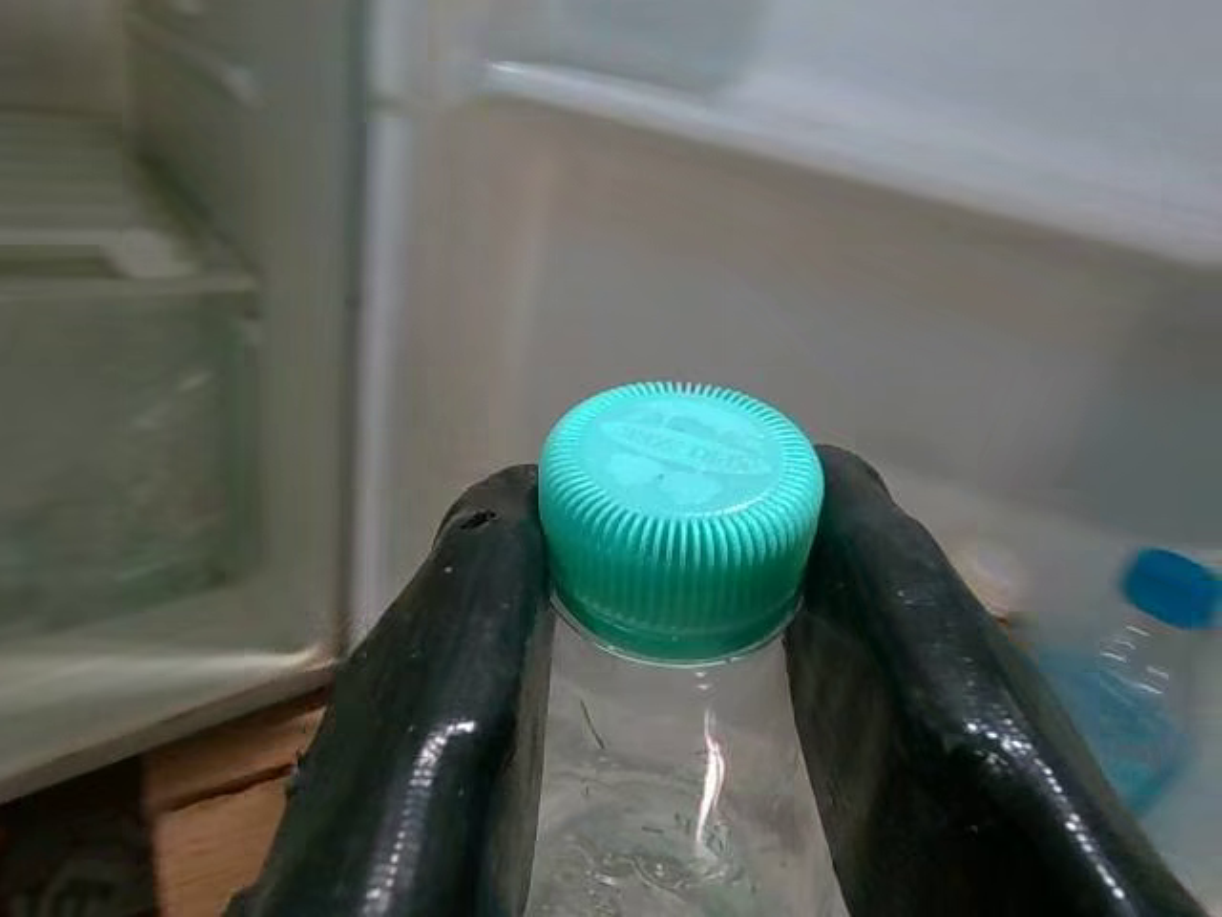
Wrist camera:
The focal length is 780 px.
**Question:** Judging by the image, how wide do you think the teal cap is in cm?
**Answer:** The estimated width of the teal cap is 2.9 centimeters.

